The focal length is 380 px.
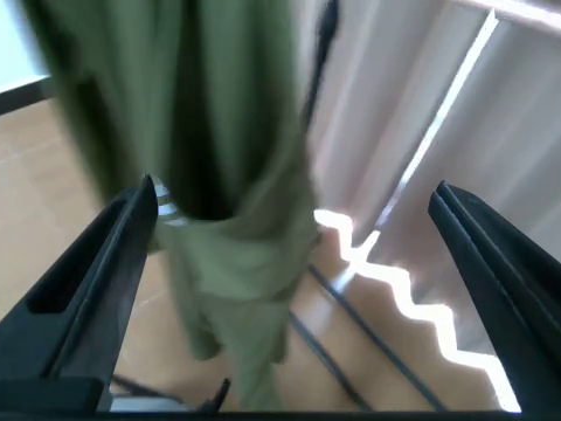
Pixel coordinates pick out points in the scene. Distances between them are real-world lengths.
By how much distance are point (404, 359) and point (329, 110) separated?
0.720 metres

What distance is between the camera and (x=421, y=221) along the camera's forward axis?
987mm

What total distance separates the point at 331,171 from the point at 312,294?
1.234 ft

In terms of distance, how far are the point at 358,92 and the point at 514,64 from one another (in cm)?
33.8

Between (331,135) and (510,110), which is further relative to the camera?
(331,135)

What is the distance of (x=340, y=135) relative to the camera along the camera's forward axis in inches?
40.33

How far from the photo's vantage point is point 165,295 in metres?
1.110

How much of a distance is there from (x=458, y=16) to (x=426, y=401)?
36.24 inches

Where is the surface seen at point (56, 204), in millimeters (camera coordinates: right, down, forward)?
(-811, -23, 1341)

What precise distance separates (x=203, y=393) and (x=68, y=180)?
943 mm

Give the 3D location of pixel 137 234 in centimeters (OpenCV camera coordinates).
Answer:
(-5.4, 0.9, 14.3)

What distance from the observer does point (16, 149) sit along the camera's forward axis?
1468 millimetres

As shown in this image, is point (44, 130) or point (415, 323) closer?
point (415, 323)

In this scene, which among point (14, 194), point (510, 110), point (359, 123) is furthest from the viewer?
point (14, 194)

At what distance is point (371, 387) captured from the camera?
1024 mm

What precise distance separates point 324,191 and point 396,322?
17.77 inches

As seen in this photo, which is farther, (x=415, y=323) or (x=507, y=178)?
(x=415, y=323)

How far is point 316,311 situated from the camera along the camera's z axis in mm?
1131

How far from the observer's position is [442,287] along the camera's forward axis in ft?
3.475

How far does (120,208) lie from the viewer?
0.139 metres

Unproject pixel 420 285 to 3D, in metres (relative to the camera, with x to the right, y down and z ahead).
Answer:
(0.406, 0.220, 1.113)

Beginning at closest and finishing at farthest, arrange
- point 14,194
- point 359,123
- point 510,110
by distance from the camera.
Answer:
point 510,110
point 359,123
point 14,194

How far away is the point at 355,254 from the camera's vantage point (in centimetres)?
123.8
